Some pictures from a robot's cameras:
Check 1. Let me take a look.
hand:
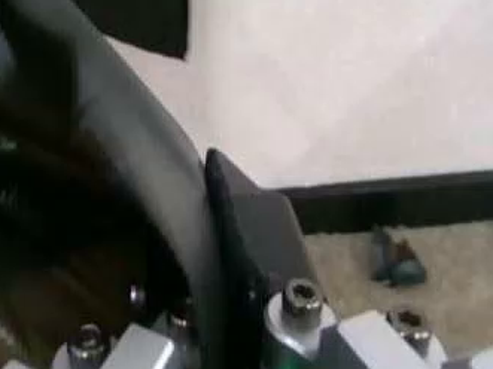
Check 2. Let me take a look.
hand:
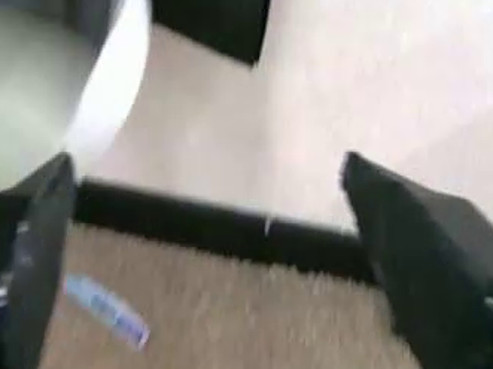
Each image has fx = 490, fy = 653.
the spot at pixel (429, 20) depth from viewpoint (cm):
41
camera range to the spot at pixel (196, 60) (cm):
44
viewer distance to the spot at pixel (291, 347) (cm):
48
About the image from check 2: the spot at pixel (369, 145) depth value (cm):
46
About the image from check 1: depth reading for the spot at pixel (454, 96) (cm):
44
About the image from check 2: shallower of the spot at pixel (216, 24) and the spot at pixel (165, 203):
spot at pixel (216, 24)
